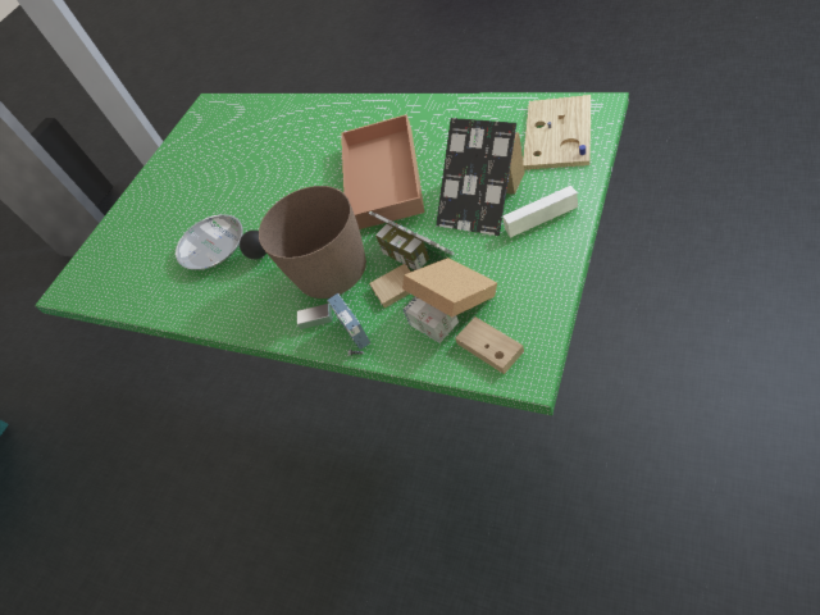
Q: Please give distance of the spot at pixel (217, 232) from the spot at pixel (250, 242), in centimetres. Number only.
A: 16
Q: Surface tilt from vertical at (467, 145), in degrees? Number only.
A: 47
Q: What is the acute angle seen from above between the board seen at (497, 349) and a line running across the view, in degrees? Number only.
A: 44
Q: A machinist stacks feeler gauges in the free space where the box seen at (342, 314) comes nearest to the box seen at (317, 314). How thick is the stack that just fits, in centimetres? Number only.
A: 1
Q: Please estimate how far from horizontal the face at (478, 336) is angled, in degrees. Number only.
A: 0
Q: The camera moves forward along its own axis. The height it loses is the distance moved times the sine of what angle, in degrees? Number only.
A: 51
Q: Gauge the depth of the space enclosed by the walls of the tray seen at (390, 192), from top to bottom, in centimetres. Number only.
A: 4
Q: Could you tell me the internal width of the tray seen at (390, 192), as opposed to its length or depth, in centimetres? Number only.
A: 14
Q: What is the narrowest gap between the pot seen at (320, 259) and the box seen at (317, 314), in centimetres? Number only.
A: 2
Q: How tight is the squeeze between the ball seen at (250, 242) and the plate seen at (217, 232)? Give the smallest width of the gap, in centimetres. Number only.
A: 2
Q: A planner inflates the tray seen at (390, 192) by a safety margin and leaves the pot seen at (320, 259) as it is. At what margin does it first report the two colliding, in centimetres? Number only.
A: 2
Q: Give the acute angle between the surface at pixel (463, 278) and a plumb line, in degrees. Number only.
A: 59
